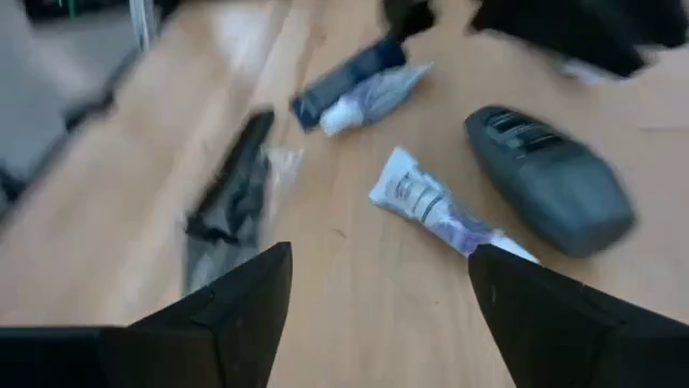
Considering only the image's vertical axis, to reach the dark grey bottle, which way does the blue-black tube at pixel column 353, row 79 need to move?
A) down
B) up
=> A
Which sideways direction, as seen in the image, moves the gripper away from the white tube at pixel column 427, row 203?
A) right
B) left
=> B
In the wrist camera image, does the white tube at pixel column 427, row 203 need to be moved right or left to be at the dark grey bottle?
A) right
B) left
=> A
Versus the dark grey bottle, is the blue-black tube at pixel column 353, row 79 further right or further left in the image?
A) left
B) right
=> A
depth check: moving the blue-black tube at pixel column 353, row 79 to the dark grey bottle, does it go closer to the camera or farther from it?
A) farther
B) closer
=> B
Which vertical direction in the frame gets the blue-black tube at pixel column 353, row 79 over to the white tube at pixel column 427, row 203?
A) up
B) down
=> B
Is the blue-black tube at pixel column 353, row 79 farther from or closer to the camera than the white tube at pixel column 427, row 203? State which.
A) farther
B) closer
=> A
